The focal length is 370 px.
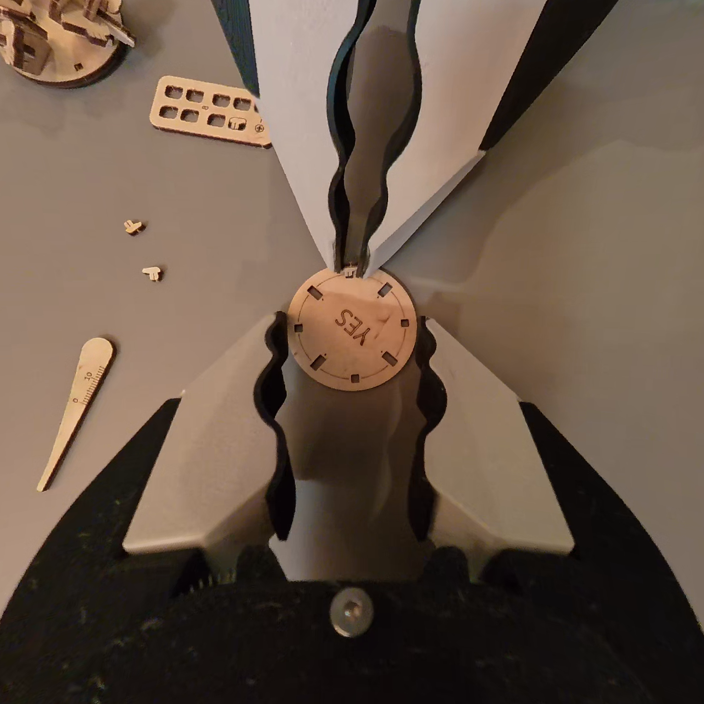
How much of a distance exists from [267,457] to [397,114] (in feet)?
0.535

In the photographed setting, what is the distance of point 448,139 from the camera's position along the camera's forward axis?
9.7cm

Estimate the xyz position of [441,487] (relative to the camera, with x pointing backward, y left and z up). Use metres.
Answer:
(-0.070, -0.017, -0.026)

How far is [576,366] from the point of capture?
0.500 feet

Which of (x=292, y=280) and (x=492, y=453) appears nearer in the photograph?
(x=492, y=453)

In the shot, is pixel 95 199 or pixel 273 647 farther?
pixel 95 199

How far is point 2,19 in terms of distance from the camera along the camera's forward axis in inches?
5.53

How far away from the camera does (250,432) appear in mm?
83

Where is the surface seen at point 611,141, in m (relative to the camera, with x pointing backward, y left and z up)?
(-0.169, -0.119, 0.096)

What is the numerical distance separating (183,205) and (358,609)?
0.538 ft

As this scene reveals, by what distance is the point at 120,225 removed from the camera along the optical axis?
15.8cm

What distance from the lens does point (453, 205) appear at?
0.535 feet

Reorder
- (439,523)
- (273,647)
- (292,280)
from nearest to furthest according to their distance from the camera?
(273,647) < (439,523) < (292,280)

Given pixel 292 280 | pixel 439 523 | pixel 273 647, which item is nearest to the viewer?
pixel 273 647

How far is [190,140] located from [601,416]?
0.210 meters

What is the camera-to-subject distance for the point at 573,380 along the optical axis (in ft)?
0.497

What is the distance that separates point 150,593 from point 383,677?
0.118ft

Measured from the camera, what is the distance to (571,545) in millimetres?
61

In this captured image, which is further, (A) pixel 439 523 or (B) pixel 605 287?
(B) pixel 605 287

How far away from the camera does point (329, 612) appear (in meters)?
0.049

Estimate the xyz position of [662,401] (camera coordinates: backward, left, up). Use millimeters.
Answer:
(-151, -129, -21)

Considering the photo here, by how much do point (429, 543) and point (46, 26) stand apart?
268 millimetres
